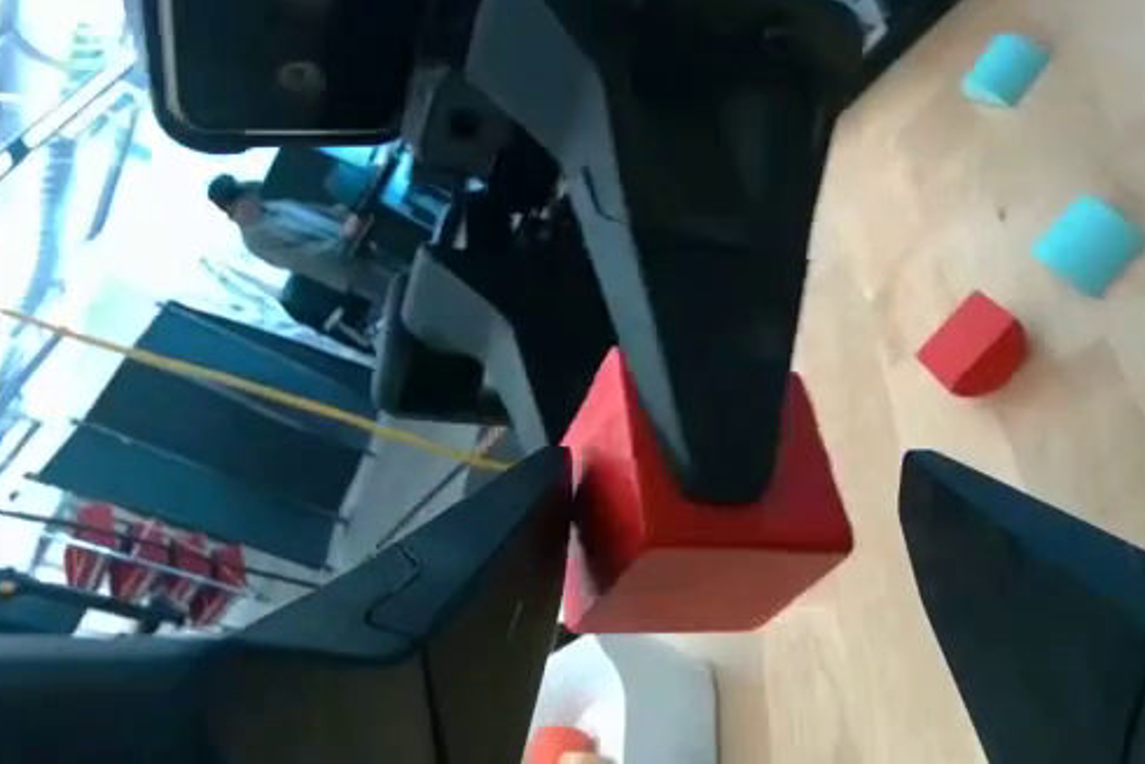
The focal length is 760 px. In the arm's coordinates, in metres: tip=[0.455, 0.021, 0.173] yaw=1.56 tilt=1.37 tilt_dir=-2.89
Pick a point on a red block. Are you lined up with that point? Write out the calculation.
Red block: at (973, 353)
Where the gripper would land if it went straight down: (751, 483)
Gap right in the picture ≈ -0.018 m (as if seen from straight overhead; perspective puts the point's pixel right of the landing spot)
Gap up in the picture ≈ 0.159 m
Picture right, in the arm's axes = (cos(yaw), sin(yaw)) = (cos(1.56), sin(1.56)) = (0.011, 1.000)
Picture up, in the arm's axes = (-sin(yaw), cos(yaw)) = (-1.000, 0.011)
Move = gap right * picture right + gap up * picture up = -0.018 * (0.011, 1.000) + 0.159 * (-1.000, 0.011) = (-0.159, -0.016) m
New position = tip + move = (0.455, 0.021) + (-0.159, -0.016) = (0.296, 0.005) m
Length of the move = sqrt((-0.159)^2 + (-0.016)^2) = 0.160 m
Lined up (within 0.02 m)? 0.160 >= 0.02, so no
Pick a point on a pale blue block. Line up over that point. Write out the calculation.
Pale blue block: at (1092, 241)
Where the gripper would land if it went straight down: (751, 483)
Gap right in the picture ≈ 0.039 m
Gap up in the picture ≈ 0.175 m
Picture right, in the arm's axes = (cos(yaw), sin(yaw)) = (cos(1.56), sin(1.56)) = (0.011, 1.000)
Picture up, in the arm's axes = (-sin(yaw), cos(yaw)) = (-1.000, 0.011)
Move = gap right * picture right + gap up * picture up = 0.039 * (0.011, 1.000) + 0.175 * (-1.000, 0.011) = (-0.175, 0.041) m
New position = tip + move = (0.455, 0.021) + (-0.175, 0.041) = (0.280, 0.062) m
Length of the move = sqrt((-0.175)^2 + 0.041^2) = 0.180 m
Lined up already (within 0.02 m)? 0.180 >= 0.02, so no
